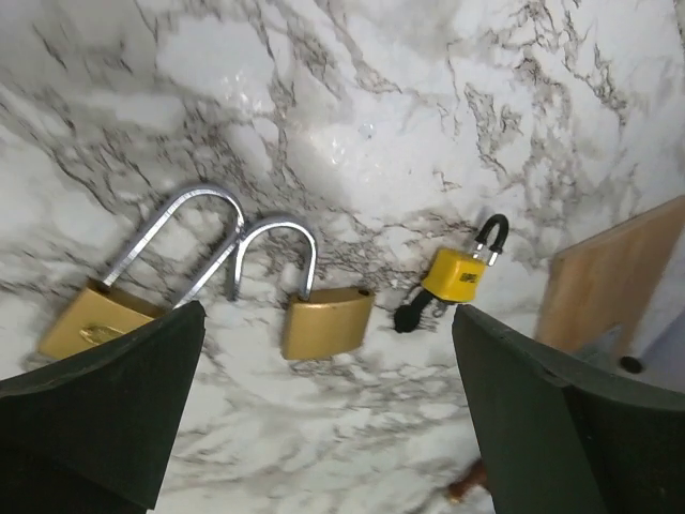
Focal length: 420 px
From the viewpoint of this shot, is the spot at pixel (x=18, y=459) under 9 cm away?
Yes.
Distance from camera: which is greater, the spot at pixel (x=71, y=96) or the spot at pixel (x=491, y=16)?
The spot at pixel (x=491, y=16).
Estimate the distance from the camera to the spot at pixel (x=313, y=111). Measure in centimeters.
23.5 cm.
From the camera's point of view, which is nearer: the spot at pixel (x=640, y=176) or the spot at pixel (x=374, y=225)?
The spot at pixel (x=374, y=225).
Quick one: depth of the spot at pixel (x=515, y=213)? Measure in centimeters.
36.5 cm.
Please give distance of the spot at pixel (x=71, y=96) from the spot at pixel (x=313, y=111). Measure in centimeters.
11.5 cm.
